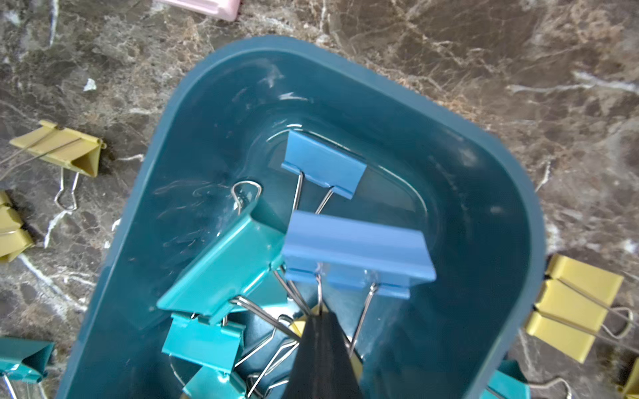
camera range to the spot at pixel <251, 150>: 15.6 cm
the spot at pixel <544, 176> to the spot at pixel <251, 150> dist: 19.3 cm
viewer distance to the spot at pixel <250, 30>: 15.8 cm
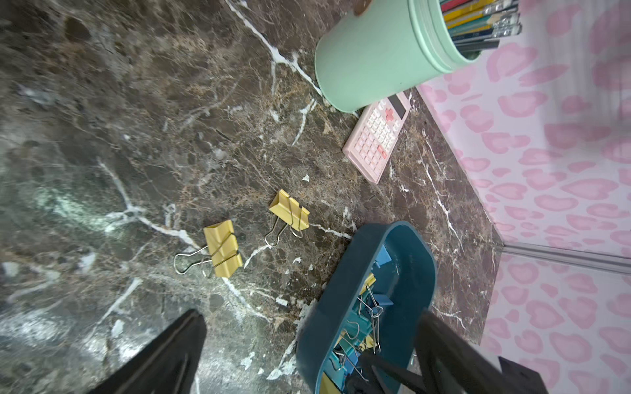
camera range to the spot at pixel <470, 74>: 39.3 cm
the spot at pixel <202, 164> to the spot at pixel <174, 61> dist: 9.4 cm
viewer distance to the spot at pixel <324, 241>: 31.1 cm
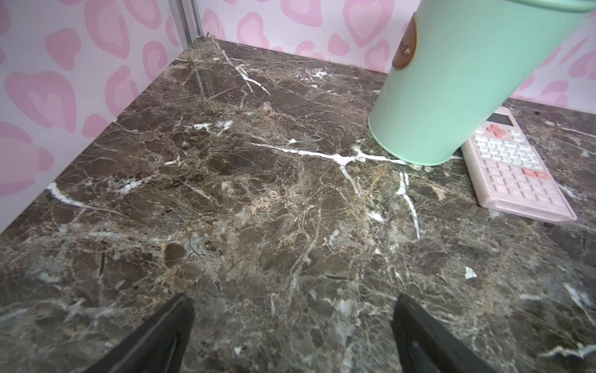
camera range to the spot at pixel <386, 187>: 21.0 cm
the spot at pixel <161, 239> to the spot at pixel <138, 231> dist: 2.1 cm
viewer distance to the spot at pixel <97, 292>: 14.2 cm
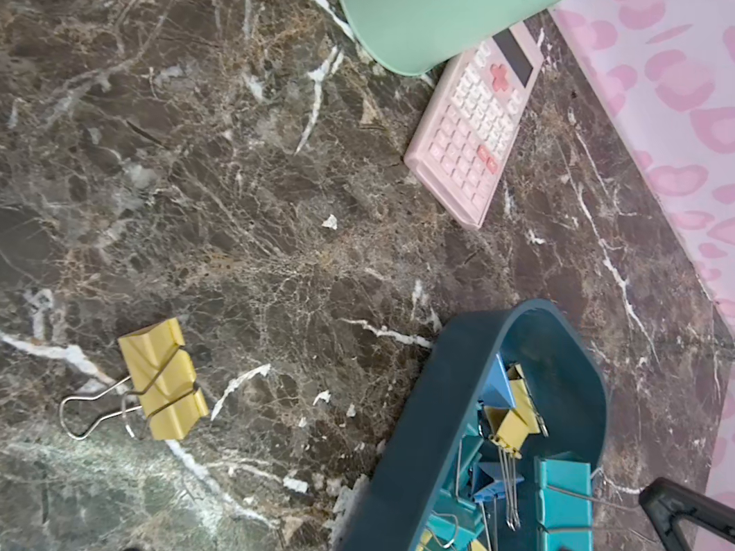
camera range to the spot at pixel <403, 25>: 28.8 cm
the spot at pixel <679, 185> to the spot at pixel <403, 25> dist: 47.3 cm
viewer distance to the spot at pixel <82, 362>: 20.4 cm
